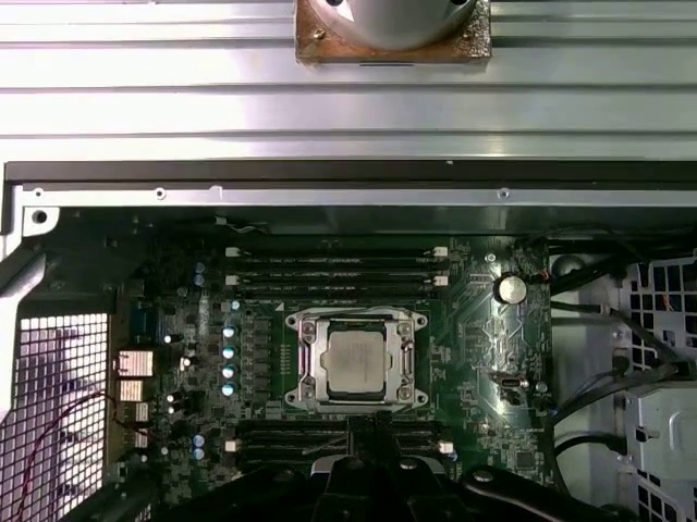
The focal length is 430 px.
**Question:** Taking depth into account, what's the distance between pixel (134, 94) and the cpu cover at (356, 320)?
**Answer:** 26.0 centimeters

**Question:** Estimate the real-world distance between pixel (633, 300) and pixel (357, 293).
**Answer:** 20.5 centimeters

**Question:** Checking: how far is pixel (265, 193) from pixel (561, 127)?
**Answer:** 28.6 centimeters

**Question:** What is the distance between the camera and the cpu cover at (356, 320)?
**Answer:** 31.1 centimeters

**Question:** Estimate the camera's range to pixel (592, 97).
**Answer:** 35.0 centimeters

**Question:** How far back from the lens is pixel (265, 193)?
**Answer:** 17.2 centimeters

**Question:** I want to know how far pixel (633, 300) is from the camera.
**Answer:** 31.8 centimeters

**Question:** Pixel (561, 127) closer than pixel (497, 204)?
**Answer:** Nope

